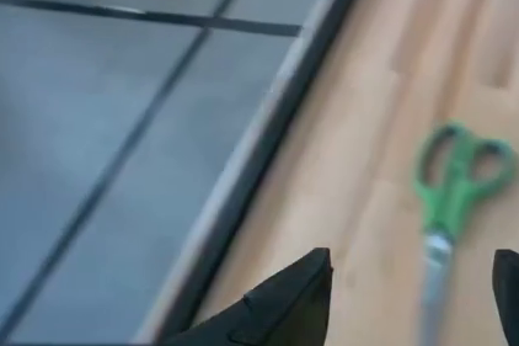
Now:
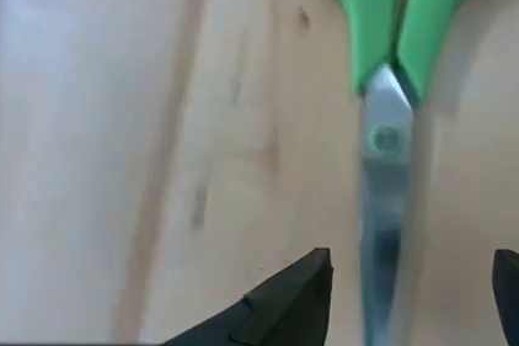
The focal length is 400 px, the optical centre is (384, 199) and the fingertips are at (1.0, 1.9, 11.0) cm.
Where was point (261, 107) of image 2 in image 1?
[383, 241]
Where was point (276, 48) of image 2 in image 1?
[394, 217]
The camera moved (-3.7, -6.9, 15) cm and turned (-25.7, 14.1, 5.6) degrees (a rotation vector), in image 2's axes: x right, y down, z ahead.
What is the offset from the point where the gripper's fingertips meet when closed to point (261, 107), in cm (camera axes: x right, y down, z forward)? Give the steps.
Same point in image 1: (383, 241)
Lens distortion: small
Corrected for the turn = (383, 241) rotated by (25.7, -14.1, -5.6) degrees = (273, 59)
Disparity in y = 59 - 107 = -48 px
Pixels from centre = 59 - 199 = -140 px
Depth = (focal length * move down - pixels from centre * move ahead) / disparity = (400 * (-6.9) - (-140) * 15) / (-48) = (-2760 - (-2100)) / (-48) = -660 / (-48) = 13.8 cm
Right of the camera = (x - centre x) * depth / focal length = (261 - 384) * 13.8 / 400 = -4.2 cm
Down from the camera = (y - centre y) * depth / focal length = (107 - 199) * 13.8 / 400 = -3.2 cm
From the fingertips = (right, down, depth) - fingertips = (-4.2, -3.2, 13.8) - (1.0, 1.9, 11.0) = (-5.2, -5.1, 2.8) cm
Between the fingers? no
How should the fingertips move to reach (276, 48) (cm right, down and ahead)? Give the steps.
Same point in image 1: (394, 217)
Lens distortion: small
Corrected for the turn = (394, 217) rotated by (25.7, -14.1, -5.6) degrees = (281, 30)
Disparity in y = 30 - 48 = -18 px
Pixels from centre = 30 - 199 = -169 px
Depth = (focal length * move down - pixels from centre * move ahead) / disparity = (400 * (-6.9) - (-169) * 15) / (-18) = (-2760 - (-2535)) / (-18) = -225 / (-18) = 12.5 cm
Right of the camera = (x - centre x) * depth / focal length = (276 - 384) * 12.5 / 400 = -3.4 cm
Down from the camera = (y - centre y) * depth / focal length = (48 - 199) * 12.5 / 400 = -4.7 cm
From the fingertips = (right, down, depth) - fingertips = (-3.4, -4.7, 12.5) - (1.0, 1.9, 11.0) = (-4.4, -6.6, 1.5) cm
Between the fingers? no
